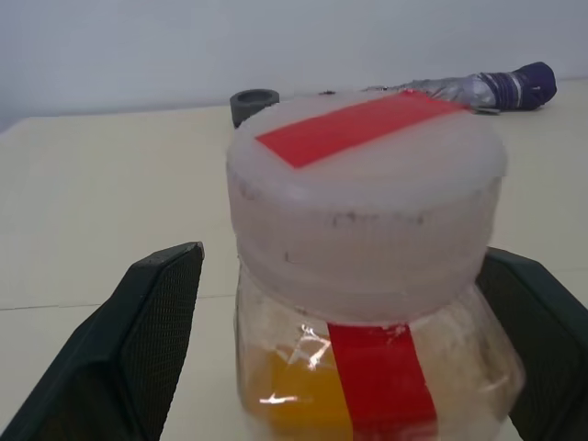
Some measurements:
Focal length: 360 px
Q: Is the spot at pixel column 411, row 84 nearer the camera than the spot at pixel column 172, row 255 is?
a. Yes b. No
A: b
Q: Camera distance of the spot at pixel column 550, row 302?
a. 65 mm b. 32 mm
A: a
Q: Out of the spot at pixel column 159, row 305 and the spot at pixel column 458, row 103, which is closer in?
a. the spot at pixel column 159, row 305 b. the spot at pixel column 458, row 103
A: a
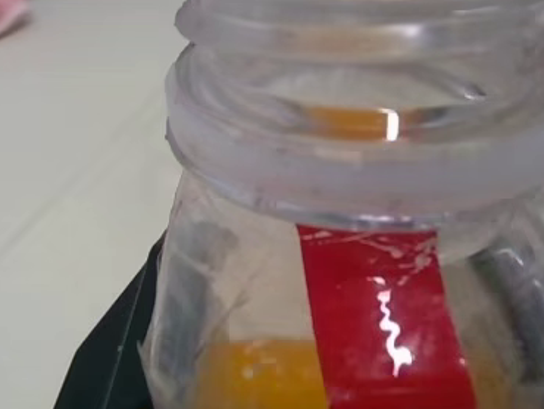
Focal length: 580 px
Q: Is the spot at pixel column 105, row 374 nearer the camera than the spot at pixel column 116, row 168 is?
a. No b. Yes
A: b
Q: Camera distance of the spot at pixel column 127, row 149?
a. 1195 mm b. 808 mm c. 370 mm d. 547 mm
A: c
